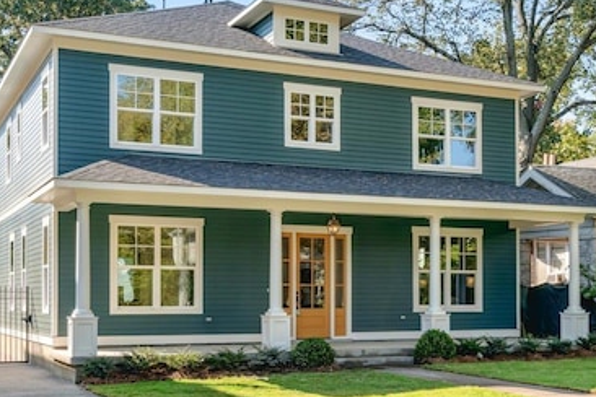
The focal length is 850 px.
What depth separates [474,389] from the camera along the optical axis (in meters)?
11.2

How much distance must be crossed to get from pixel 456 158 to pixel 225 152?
541cm

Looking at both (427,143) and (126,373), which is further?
(427,143)

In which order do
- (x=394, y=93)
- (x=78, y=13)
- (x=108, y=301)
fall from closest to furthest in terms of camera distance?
(x=108, y=301)
(x=394, y=93)
(x=78, y=13)

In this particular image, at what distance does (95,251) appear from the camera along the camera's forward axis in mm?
15241

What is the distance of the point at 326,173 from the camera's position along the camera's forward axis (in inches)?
661

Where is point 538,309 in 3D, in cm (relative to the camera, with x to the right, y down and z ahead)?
(559, 260, 1973)

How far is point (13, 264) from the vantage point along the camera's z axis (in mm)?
19695

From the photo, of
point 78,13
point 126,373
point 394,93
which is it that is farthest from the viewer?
point 78,13

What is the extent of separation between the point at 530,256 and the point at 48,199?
13050 mm

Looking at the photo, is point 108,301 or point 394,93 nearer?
point 108,301

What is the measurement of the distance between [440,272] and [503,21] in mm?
17069

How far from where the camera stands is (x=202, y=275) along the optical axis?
1599cm

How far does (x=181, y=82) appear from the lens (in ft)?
53.2

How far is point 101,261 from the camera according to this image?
601 inches

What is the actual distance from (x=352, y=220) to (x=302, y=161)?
5.26ft

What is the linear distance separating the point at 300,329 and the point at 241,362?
3.55 meters

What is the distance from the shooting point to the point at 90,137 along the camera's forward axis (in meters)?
15.4

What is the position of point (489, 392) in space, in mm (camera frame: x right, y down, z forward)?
(2444, 2484, 10823)

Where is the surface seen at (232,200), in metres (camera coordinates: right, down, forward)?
(-1.11, 0.04, 14.44)

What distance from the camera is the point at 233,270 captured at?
1631 cm

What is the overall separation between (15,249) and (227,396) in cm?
1019
